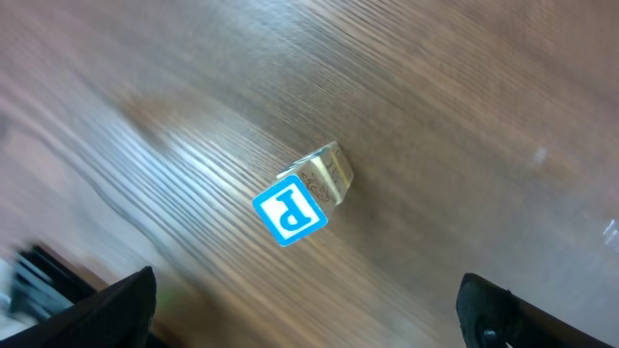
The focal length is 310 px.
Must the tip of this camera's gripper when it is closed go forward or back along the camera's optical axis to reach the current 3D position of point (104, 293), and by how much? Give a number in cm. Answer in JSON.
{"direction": "back", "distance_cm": 2.0}

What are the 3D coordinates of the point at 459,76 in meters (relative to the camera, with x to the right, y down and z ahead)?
(0.098, -0.062, 0.200)

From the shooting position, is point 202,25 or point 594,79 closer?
point 594,79

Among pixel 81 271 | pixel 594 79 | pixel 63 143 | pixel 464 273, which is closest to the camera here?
pixel 594 79

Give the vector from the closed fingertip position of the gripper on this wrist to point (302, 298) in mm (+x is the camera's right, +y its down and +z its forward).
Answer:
(-4, 75, 181)

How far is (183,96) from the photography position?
252 mm

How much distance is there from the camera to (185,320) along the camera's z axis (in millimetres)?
321

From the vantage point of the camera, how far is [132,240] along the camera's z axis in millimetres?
309

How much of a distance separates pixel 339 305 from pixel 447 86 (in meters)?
0.19

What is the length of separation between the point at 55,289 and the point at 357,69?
38.0 centimetres

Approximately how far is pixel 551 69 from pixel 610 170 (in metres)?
0.07

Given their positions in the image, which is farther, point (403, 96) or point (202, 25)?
point (202, 25)

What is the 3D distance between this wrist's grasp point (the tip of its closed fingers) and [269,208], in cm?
6.5

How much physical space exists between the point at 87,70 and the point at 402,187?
0.28 metres

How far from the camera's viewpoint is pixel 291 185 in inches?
5.84

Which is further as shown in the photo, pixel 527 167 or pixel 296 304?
pixel 296 304

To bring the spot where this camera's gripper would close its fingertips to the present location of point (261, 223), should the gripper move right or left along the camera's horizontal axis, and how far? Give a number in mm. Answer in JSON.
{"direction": "left", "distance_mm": 38}

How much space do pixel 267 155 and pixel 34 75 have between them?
23.4 cm

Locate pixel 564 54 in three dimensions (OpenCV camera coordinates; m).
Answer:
(0.152, -0.070, 0.183)

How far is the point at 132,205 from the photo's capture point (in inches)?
11.68

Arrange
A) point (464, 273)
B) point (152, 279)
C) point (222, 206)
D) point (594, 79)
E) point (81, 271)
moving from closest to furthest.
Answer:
point (152, 279), point (594, 79), point (464, 273), point (222, 206), point (81, 271)

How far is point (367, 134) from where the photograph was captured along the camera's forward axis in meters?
0.22

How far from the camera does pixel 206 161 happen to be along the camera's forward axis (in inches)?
10.37

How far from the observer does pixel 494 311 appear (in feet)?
0.25

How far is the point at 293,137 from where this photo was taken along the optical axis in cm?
23.8

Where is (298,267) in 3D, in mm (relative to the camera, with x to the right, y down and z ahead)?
(-7, 80, 268)

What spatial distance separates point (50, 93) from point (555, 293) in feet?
1.46
